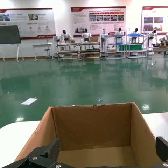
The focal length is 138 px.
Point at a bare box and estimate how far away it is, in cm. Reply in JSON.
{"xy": [93, 129], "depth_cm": 41.4}
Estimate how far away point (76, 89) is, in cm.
307.9
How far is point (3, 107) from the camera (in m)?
2.460
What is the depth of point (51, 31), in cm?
631.1
